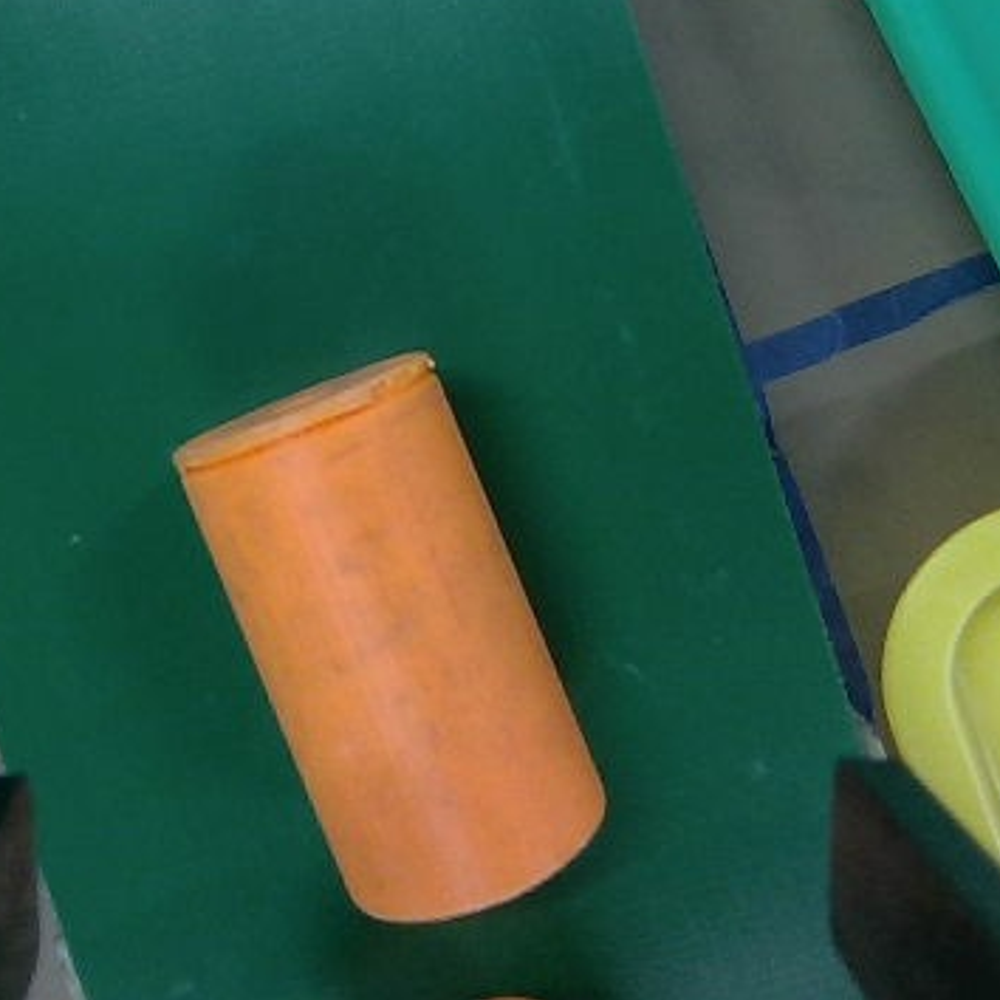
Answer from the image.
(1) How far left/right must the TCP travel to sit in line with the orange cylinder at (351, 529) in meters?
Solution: Left: 0.008 meters
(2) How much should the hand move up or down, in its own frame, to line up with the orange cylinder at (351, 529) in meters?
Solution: Up: 0.023 meters
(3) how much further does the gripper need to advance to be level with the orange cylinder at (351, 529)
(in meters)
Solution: 0.038 meters
